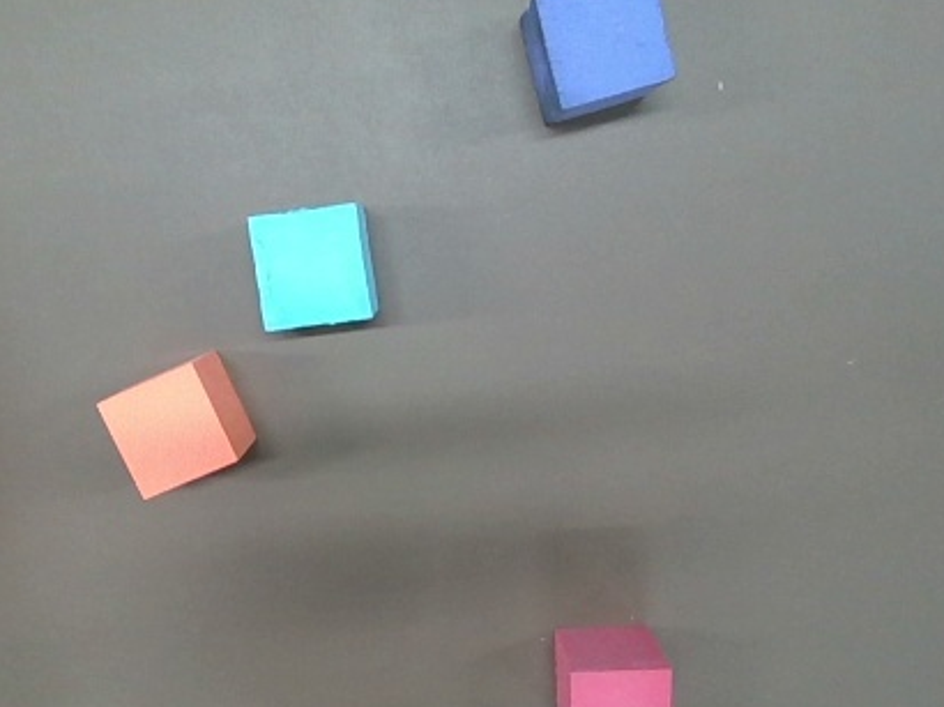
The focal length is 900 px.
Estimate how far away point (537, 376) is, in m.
0.534
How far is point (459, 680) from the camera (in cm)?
58.0
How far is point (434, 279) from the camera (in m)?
0.524
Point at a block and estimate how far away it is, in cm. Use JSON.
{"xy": [178, 427], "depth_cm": 48.5}
